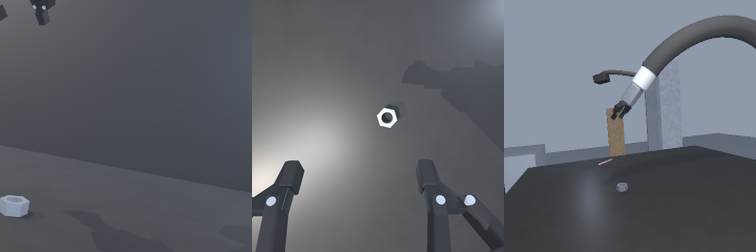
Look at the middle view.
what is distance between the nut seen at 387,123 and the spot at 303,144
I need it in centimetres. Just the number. 16.4
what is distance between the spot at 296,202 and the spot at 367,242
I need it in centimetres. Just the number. 16.6
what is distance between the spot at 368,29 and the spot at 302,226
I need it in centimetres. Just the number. 39.8
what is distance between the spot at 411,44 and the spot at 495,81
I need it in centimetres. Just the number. 16.6
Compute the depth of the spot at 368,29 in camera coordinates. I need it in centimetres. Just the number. 33.7
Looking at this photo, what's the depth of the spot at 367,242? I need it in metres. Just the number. 0.395
